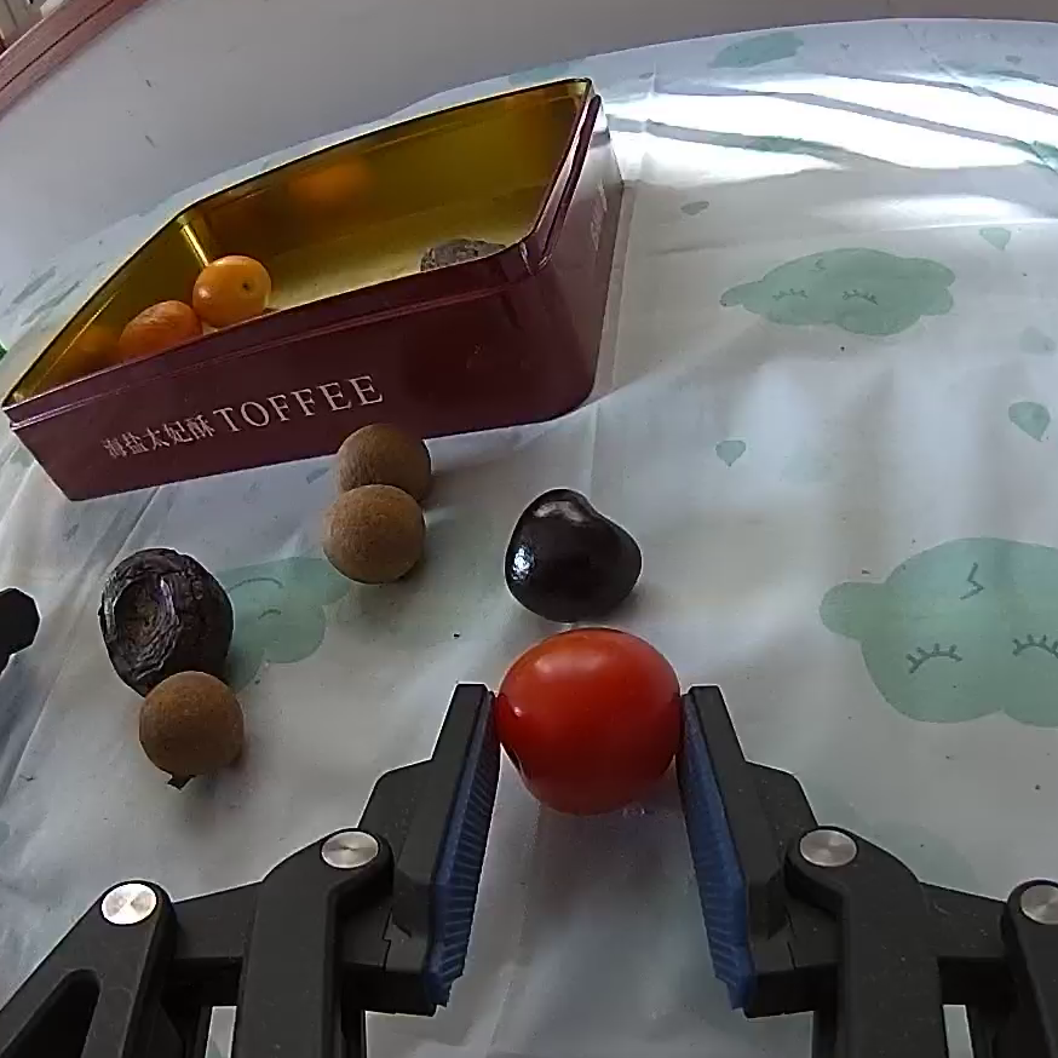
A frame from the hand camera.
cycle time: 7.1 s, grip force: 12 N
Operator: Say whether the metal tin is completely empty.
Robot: No, it isn't empty.
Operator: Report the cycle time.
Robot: 7.1 s
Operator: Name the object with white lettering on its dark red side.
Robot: A toffee tin
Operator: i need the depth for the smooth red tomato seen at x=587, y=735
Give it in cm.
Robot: 10.8
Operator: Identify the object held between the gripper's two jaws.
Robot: A red tomato
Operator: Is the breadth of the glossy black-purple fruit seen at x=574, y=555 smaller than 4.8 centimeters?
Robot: Yes.
